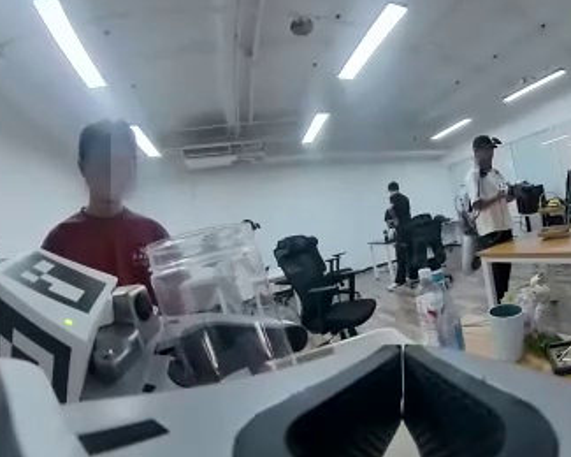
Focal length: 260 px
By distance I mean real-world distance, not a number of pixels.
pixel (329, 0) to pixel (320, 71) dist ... 1.34 metres
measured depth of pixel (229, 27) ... 2.55 metres
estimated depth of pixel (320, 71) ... 3.69 metres
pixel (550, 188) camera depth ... 2.96 metres
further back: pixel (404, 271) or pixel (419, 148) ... Pixel (419, 148)
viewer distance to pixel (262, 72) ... 3.71 metres
